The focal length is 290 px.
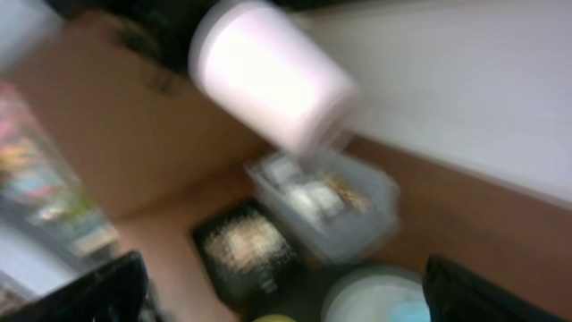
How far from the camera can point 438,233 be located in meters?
0.549

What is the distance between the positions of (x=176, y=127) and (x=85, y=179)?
0.930 ft

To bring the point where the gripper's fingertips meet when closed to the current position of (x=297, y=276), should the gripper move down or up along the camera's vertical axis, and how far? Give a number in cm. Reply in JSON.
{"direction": "down", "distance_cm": 18.6}

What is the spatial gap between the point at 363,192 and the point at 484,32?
0.388 metres

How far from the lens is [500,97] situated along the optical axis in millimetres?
565

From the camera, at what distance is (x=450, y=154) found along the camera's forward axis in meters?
0.726

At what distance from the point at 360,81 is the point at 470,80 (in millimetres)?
324

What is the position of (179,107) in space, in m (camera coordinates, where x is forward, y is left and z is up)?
(0.849, 0.306, 0.154)

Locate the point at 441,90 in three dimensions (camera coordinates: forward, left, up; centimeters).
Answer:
(66.4, -36.5, 16.0)

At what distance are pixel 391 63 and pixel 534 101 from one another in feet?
1.052

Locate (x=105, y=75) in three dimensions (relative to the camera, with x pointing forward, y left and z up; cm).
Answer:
(71.1, 43.9, 21.0)

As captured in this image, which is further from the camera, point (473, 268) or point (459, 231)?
point (459, 231)

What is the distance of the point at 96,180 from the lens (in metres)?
0.815

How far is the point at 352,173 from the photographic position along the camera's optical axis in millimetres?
686

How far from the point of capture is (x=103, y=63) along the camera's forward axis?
0.697m

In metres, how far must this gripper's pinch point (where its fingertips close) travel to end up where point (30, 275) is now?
0.405

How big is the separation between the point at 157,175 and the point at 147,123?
0.175 meters

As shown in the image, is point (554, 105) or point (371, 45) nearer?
point (554, 105)

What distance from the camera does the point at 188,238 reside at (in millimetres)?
742

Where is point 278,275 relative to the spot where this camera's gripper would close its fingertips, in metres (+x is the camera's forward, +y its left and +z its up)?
(0.473, 0.010, -0.190)

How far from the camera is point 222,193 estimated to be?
87.0cm

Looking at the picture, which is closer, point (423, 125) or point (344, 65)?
point (423, 125)

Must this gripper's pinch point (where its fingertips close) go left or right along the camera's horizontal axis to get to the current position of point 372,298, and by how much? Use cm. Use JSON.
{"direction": "right", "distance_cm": 14.6}

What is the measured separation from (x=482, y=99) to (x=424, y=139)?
19.5cm

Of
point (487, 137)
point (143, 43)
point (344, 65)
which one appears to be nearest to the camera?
point (143, 43)

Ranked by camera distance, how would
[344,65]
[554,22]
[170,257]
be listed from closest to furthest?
1. [554,22]
2. [170,257]
3. [344,65]

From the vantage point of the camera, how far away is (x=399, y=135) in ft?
2.782
